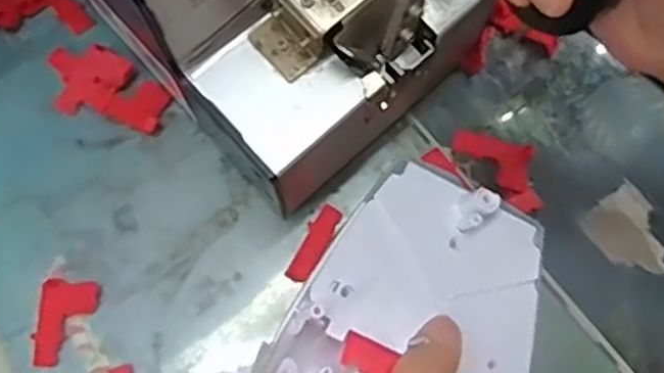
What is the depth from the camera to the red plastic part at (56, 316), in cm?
32.7
